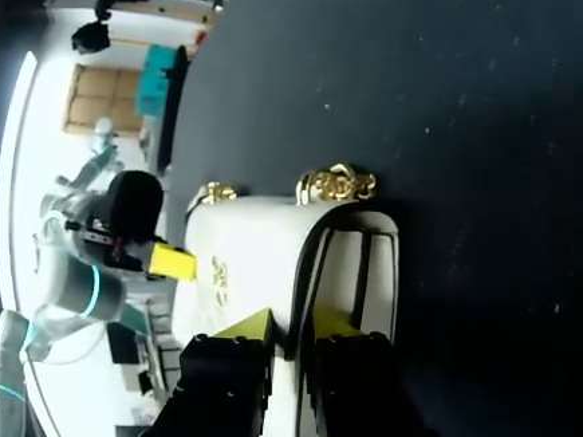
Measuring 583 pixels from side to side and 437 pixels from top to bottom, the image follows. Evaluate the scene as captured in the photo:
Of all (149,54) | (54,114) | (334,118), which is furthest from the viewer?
(54,114)

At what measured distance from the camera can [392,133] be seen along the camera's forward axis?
0.115 meters

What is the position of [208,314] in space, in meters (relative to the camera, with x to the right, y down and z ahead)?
(-0.061, 0.072, 0.197)

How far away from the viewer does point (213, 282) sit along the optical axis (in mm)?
191

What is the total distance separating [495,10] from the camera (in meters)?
0.064

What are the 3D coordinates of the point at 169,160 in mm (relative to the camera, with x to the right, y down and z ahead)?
(-599, -281, 1284)

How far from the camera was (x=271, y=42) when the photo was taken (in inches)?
9.02

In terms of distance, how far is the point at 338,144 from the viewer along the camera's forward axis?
0.478 ft

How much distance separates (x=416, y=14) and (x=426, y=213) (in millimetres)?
93

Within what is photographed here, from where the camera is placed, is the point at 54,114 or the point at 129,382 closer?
the point at 54,114

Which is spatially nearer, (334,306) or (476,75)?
(476,75)

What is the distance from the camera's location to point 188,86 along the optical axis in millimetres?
665

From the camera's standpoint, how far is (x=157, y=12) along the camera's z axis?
234.9 centimetres

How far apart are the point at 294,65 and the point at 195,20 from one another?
3.475 meters

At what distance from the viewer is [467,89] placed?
0.269ft

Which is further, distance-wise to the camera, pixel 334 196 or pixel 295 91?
pixel 295 91

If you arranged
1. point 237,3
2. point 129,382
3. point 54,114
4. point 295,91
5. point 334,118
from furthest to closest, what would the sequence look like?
1. point 129,382
2. point 54,114
3. point 237,3
4. point 295,91
5. point 334,118

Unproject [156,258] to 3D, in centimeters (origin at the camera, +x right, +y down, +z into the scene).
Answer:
(-11.8, 3.6, 22.8)

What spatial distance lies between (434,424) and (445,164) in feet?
0.342

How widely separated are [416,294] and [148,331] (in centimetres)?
204.8

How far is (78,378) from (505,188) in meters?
3.833

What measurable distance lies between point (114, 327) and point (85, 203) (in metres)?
2.821

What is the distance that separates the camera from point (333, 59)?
0.495ft
